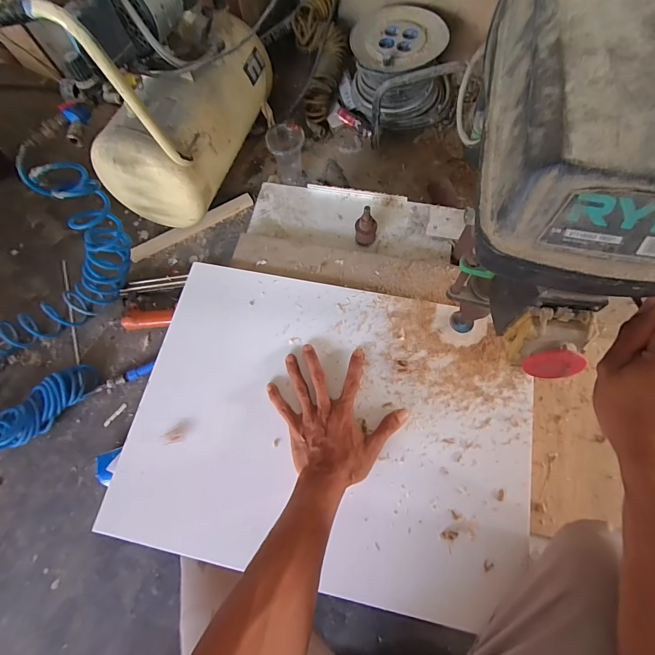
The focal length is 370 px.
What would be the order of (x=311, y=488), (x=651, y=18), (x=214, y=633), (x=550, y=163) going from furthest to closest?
(x=311, y=488) > (x=214, y=633) > (x=651, y=18) > (x=550, y=163)

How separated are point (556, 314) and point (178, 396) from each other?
0.460 metres

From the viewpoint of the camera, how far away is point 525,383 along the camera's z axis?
500 mm

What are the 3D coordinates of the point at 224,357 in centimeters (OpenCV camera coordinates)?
(-14.9, 4.3, 53.3)

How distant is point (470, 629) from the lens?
0.412 m

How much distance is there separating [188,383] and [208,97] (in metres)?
0.592

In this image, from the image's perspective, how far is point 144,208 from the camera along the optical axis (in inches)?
30.01

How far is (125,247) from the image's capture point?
734 mm

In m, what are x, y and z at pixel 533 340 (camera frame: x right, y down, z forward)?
(0.154, 0.010, 0.275)

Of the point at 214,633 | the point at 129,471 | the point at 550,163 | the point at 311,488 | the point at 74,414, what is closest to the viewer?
the point at 550,163

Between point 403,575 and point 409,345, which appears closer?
point 403,575

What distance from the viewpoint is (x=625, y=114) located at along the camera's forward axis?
0.668ft

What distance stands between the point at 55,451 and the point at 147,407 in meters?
0.409

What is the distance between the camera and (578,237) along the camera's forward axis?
0.215 m

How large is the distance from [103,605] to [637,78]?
38.11 inches

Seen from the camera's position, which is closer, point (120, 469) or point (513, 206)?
point (513, 206)

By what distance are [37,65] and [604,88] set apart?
140.3 cm

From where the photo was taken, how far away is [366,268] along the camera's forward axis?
58.3 centimetres

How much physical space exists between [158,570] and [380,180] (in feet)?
3.139

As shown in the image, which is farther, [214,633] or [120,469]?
[120,469]

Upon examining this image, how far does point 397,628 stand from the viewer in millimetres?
620

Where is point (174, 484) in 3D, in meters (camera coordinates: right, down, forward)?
(-0.203, 0.208, 0.489)

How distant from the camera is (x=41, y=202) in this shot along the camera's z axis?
2.953ft
